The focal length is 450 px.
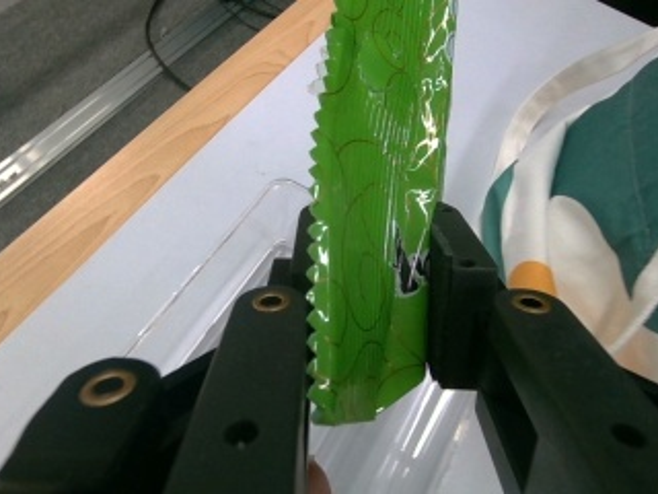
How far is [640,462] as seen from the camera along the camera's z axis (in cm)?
4.7

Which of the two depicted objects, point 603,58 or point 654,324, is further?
point 603,58

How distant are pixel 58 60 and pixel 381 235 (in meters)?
1.446

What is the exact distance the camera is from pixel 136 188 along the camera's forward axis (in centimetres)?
36.1

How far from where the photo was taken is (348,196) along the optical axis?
0.263 feet

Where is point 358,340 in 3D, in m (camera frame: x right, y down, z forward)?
(0.006, 0.017, 0.083)

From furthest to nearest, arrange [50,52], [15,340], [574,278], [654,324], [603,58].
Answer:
[50,52]
[603,58]
[15,340]
[574,278]
[654,324]

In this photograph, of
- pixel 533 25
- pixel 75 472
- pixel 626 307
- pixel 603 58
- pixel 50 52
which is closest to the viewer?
pixel 75 472

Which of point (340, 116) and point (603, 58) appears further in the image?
point (603, 58)

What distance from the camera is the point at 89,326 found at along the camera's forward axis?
11.48 inches

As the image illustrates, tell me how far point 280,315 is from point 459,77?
0.413 metres

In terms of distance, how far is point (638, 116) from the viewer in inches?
10.17

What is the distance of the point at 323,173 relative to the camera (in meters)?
0.078

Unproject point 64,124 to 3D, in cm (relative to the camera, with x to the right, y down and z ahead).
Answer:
(-66.3, -30.8, 113.2)

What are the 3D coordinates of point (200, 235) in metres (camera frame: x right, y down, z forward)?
(-0.093, -0.008, 0.326)

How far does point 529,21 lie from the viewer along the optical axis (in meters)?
0.476

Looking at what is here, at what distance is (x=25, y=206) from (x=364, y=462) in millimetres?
1068

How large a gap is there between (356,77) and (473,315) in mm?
49

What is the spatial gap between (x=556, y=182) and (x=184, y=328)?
265 mm

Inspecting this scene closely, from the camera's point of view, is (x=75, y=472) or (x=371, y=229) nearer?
(x=75, y=472)

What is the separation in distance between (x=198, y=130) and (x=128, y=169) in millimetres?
67

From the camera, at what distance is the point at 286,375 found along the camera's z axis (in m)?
0.061

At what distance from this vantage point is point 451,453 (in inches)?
10.88
